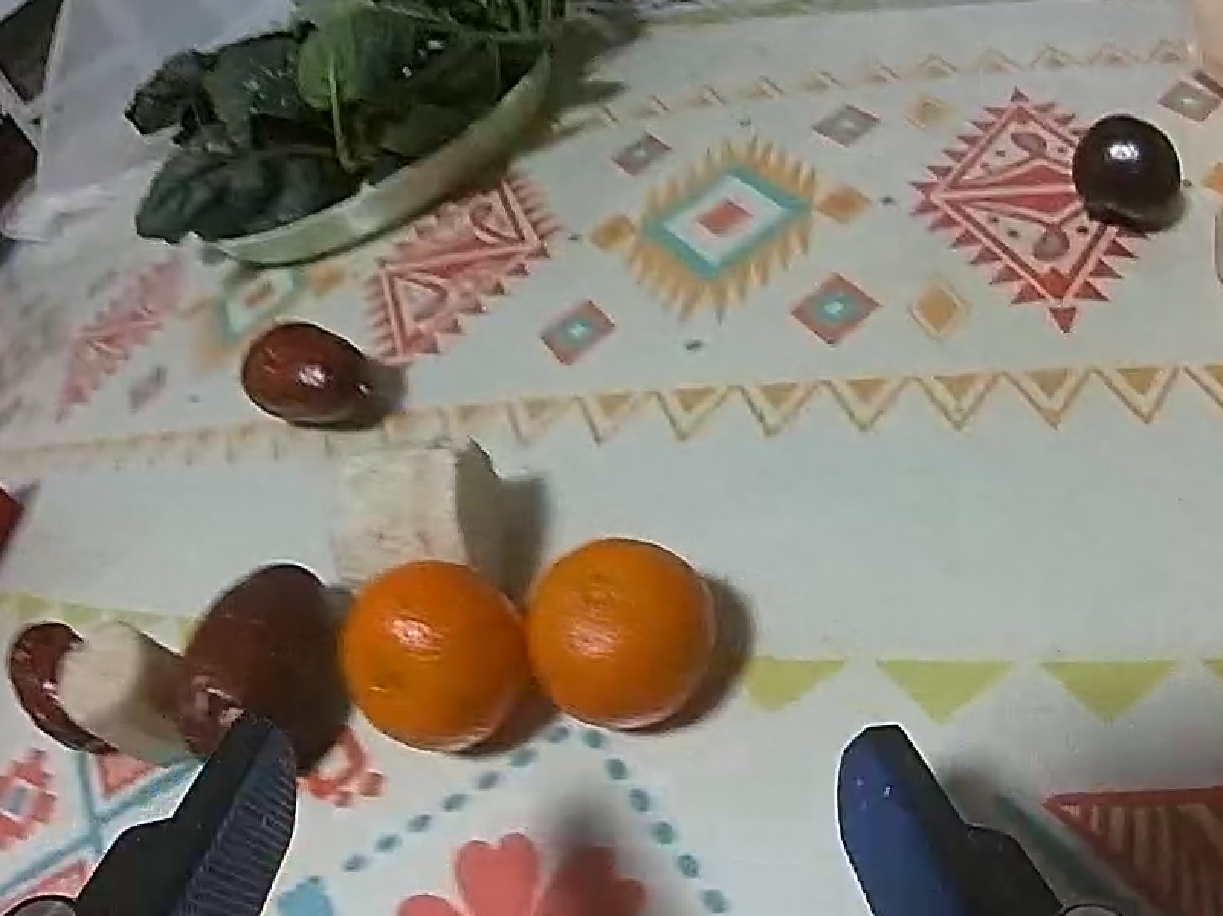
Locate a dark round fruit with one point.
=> (x=1122, y=171)
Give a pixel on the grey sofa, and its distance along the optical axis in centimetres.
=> No grey sofa in view, so I can't say.
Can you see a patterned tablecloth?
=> Yes
